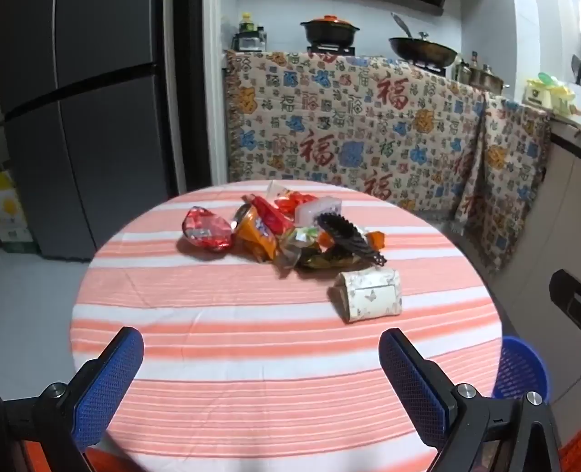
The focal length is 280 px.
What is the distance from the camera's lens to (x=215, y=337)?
281 mm

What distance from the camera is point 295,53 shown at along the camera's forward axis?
27.99 inches

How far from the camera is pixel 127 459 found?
14.9 cm

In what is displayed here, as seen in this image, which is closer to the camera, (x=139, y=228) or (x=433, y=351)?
(x=433, y=351)

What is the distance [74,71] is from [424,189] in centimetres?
132.1

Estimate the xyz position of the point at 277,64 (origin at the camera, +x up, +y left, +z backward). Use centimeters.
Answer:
(51.4, 2.5, -72.8)

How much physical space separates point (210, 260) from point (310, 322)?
0.579 ft

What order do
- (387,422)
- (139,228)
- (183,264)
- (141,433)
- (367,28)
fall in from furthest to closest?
(367,28)
(139,228)
(183,264)
(387,422)
(141,433)

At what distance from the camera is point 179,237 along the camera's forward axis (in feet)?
1.45

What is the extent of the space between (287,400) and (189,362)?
0.10 meters

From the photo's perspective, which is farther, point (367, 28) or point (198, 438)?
point (367, 28)

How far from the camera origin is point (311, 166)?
3.009ft

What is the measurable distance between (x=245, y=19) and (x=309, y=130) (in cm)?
68.4

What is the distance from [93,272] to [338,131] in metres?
0.78

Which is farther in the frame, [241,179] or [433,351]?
[241,179]

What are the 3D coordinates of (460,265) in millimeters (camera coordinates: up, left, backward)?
(-48, -309, -438)

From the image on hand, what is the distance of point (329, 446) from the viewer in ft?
0.62

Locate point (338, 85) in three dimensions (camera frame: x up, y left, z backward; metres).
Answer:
(0.463, -0.158, -0.767)

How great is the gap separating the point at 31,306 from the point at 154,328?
1060 millimetres

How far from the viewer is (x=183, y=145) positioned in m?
0.79

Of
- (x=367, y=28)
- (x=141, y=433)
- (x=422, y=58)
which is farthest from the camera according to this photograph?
(x=367, y=28)

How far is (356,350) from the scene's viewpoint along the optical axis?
283 millimetres

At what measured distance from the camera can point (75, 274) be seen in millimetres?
965
